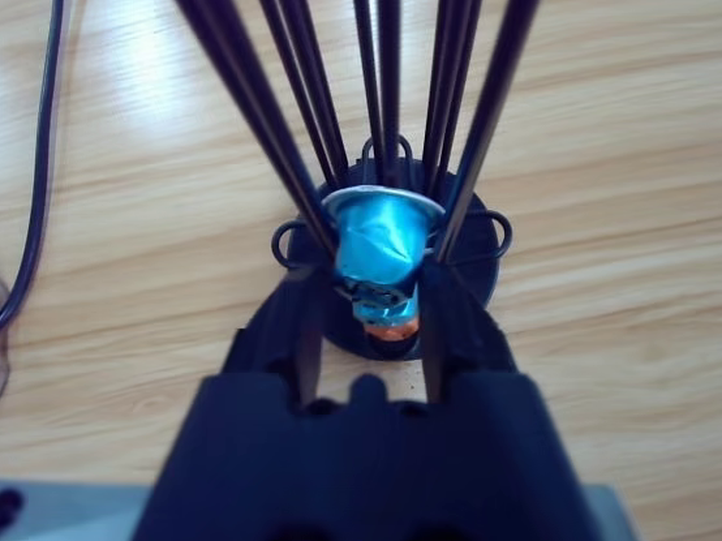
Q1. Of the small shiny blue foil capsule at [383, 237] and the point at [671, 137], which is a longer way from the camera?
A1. the point at [671, 137]

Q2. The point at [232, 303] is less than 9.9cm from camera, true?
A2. no

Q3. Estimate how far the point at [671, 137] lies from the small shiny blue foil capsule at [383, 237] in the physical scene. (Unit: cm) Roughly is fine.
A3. ~21cm

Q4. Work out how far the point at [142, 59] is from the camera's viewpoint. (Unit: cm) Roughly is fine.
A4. ~26cm

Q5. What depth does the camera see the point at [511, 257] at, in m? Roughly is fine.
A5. ~0.20m

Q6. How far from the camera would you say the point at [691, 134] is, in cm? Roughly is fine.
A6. ~21cm

